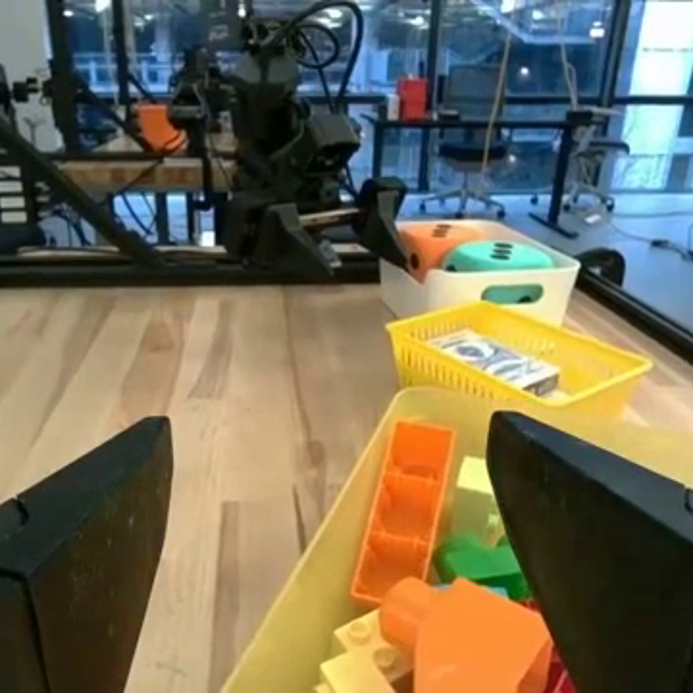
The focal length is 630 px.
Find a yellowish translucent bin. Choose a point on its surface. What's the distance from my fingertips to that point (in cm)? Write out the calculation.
Where the fingertips would meet: at (346, 452), depth ≈ 10.9 cm
Yellowish translucent bin: at (599, 395), depth ≈ 39.1 cm
Forward = object depth - fingertip depth = 39.1 - 10.9 = 28.2 cm
Right of the fingertips ≈ 18.6 cm
Down from the fingertips ≈ 1.3 cm
Distance = sqrt(forward^2 + right^2 + down^2) = sqrt(28.2^2 + 18.6^2 + 1.3^2) = 33.8 cm
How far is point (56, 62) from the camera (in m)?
2.281
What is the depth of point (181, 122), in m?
1.654
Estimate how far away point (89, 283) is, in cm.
74.0
